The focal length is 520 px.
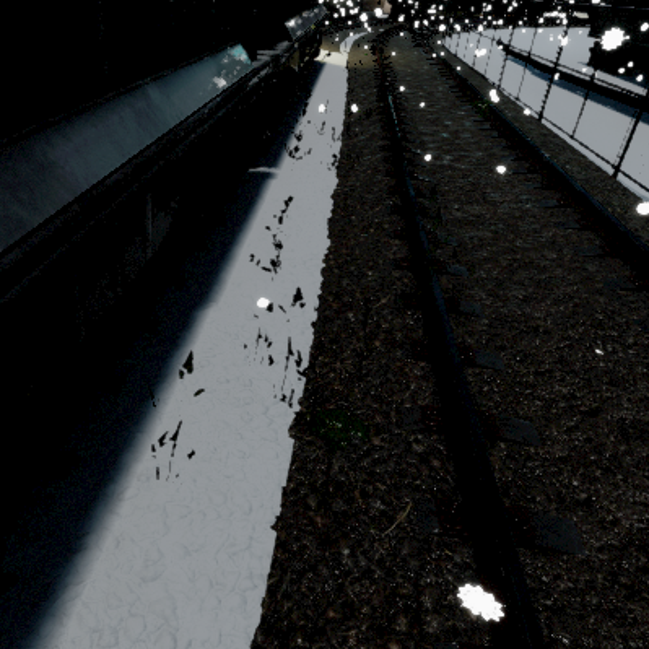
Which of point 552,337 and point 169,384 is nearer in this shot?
point 169,384

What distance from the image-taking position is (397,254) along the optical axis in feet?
17.4

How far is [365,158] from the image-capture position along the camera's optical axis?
8370 millimetres

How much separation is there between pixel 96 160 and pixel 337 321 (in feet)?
8.05

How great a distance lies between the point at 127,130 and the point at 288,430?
191 centimetres

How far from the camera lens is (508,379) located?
12.2 ft

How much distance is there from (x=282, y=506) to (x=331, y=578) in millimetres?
482

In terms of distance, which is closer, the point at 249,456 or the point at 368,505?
the point at 368,505

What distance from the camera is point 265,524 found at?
260 cm

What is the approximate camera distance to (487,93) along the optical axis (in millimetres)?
14386

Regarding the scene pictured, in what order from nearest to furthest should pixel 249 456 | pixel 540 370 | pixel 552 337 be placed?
pixel 249 456
pixel 540 370
pixel 552 337

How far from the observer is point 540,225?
6343mm

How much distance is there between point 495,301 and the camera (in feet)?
15.4

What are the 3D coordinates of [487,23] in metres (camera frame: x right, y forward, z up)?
(11.74, 41.20, 22.08)

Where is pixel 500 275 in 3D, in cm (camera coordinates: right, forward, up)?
(162, 513, 44)

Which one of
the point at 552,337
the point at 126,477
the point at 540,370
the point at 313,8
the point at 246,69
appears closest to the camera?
the point at 126,477

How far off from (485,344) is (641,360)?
111 centimetres

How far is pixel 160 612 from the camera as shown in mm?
2085

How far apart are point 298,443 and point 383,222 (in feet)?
11.7

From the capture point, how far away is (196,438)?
116 inches

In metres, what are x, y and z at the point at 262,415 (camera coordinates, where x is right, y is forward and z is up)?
(-0.40, 3.22, -0.58)

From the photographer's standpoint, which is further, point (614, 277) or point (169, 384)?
point (614, 277)

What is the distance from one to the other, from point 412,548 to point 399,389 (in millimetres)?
1201
